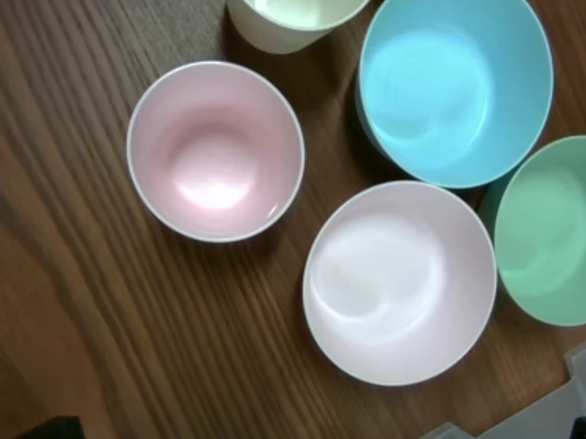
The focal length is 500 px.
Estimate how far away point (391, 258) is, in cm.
33.0
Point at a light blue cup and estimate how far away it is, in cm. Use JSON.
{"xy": [456, 76], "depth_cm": 32.4}
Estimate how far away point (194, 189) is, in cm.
29.6
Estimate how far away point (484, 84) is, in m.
0.327
